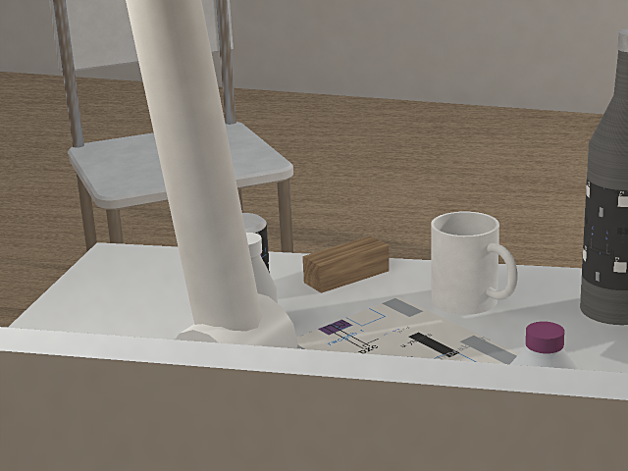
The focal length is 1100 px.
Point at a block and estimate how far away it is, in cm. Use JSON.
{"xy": [345, 264], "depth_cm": 126.3}
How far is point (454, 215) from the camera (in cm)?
122.0
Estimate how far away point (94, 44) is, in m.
2.55
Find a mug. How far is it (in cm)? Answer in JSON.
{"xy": [468, 263], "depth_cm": 116.6}
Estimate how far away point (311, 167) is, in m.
3.81
